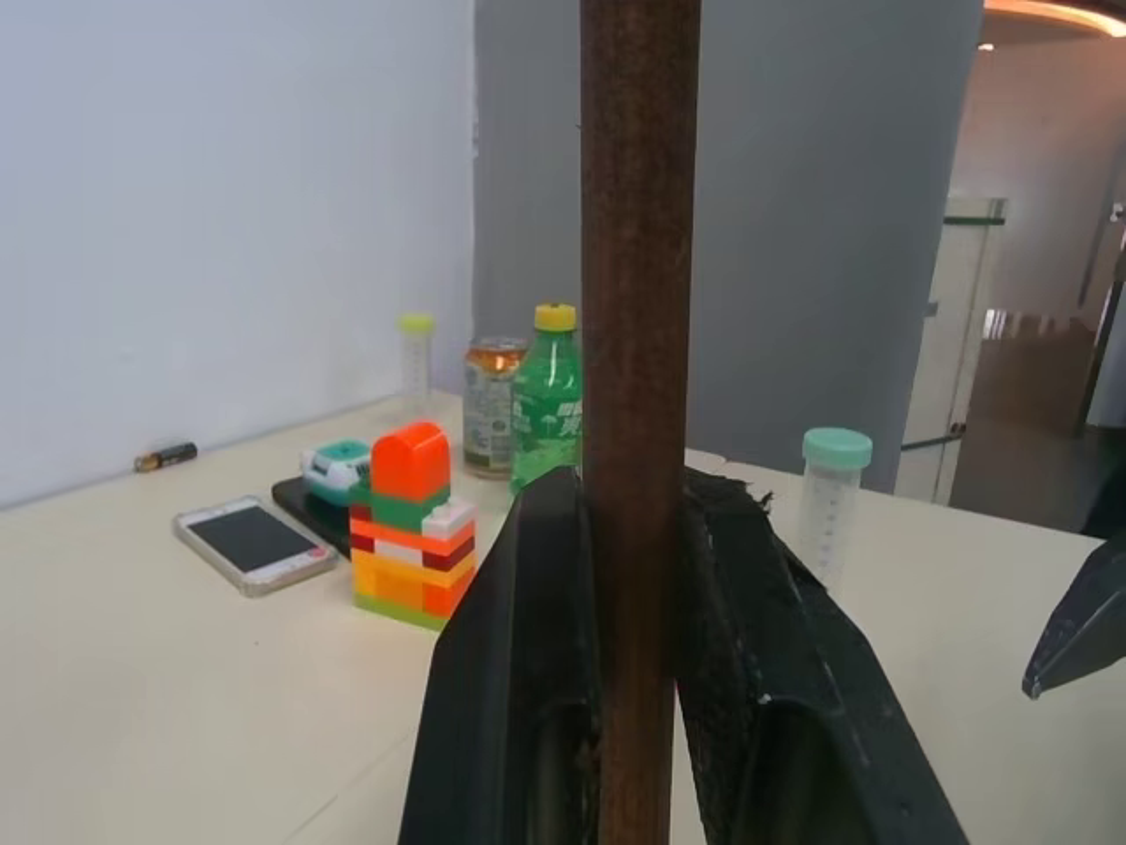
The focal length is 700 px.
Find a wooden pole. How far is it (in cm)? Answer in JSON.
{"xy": [639, 43], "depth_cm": 6.9}
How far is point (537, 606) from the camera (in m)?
0.066
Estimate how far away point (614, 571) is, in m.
0.083
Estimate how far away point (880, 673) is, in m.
0.063
